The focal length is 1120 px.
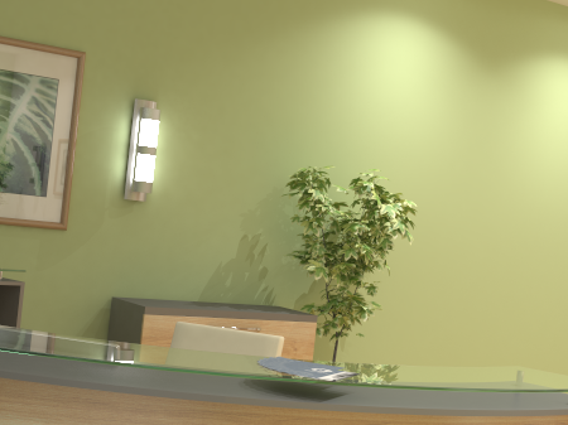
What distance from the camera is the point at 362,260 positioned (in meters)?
6.93

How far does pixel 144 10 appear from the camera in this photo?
6.58 metres

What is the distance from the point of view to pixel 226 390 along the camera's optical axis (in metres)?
2.97

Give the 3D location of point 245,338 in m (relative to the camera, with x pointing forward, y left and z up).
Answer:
(4.71, 0.16, -0.53)

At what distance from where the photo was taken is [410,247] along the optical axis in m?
7.66

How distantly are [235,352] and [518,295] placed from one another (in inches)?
158

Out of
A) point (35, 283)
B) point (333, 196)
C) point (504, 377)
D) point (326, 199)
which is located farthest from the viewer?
point (333, 196)

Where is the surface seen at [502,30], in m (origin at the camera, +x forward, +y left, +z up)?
(7.98, -1.57, 1.31)

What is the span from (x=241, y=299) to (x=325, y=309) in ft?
1.71

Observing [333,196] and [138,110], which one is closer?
[138,110]

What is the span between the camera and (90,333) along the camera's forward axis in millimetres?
6516

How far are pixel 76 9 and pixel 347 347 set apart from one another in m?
2.77

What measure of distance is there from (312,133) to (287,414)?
4.37m

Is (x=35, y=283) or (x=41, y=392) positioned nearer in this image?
(x=41, y=392)

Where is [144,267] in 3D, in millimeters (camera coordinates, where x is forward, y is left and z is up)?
(6662, 811, -328)

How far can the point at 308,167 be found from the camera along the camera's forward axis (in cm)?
720

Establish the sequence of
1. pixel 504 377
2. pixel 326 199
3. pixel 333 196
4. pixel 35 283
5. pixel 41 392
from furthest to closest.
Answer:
pixel 333 196
pixel 326 199
pixel 35 283
pixel 504 377
pixel 41 392

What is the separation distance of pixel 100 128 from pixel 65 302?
100 cm

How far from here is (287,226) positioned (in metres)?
7.14

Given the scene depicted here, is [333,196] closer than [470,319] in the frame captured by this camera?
Yes

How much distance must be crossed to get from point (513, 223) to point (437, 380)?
5.17 meters

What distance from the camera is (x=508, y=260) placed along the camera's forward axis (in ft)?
26.7

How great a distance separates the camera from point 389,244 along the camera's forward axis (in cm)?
686
